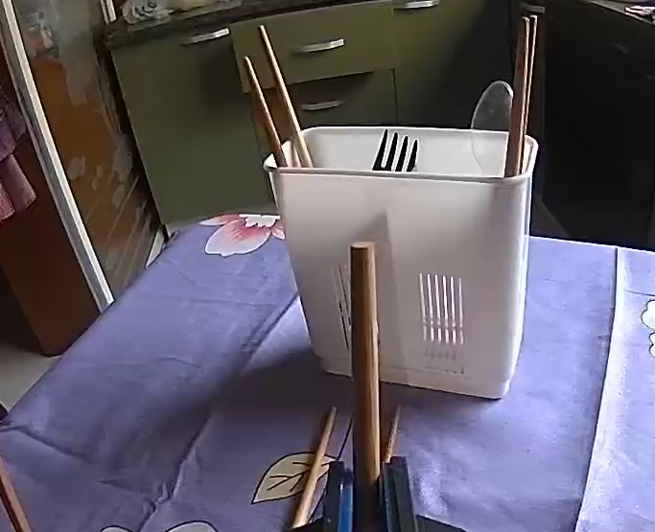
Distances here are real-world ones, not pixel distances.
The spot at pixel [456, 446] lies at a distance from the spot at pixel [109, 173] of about 160.6 centimeters.
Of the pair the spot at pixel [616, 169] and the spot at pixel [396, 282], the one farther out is the spot at pixel [616, 169].
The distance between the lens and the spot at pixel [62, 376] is 45.6 centimeters.
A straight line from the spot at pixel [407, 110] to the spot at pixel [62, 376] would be 164.8 centimeters long.
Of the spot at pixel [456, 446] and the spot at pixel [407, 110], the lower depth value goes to the spot at pixel [456, 446].
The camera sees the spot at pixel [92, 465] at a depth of 36.7 centimeters.
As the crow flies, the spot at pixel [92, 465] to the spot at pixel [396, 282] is 24.0 centimeters.
